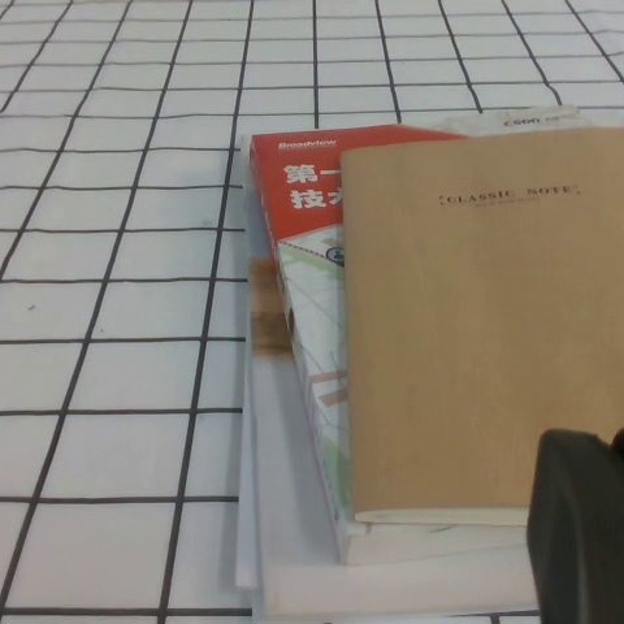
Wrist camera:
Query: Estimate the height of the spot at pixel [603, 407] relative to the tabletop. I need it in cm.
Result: 3.6
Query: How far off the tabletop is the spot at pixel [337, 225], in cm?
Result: 2.6
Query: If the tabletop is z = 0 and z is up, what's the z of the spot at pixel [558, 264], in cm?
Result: 3.7
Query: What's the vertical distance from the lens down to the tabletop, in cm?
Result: 22.0
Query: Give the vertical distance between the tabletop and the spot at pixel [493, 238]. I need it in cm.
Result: 3.6
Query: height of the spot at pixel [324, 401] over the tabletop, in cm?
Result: 2.6
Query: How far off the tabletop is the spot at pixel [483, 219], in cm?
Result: 3.6
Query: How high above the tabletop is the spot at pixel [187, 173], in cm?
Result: 0.0
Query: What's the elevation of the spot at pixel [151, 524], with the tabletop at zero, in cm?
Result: 0.0
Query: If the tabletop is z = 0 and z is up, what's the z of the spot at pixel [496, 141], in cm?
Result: 3.6
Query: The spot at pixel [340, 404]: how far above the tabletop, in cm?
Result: 2.7
